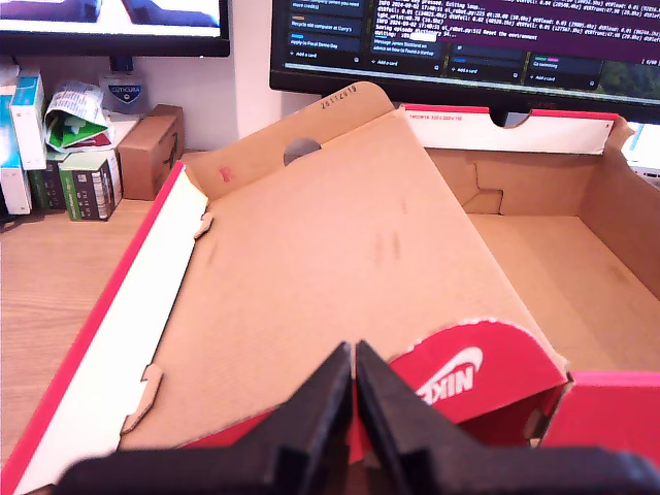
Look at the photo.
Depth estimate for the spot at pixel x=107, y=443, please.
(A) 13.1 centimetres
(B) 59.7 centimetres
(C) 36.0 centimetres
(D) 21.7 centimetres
D

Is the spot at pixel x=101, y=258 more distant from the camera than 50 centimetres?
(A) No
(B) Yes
A

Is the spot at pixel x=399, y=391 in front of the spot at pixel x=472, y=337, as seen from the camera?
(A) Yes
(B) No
A

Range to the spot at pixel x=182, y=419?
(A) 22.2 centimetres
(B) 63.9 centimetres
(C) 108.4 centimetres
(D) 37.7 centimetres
A

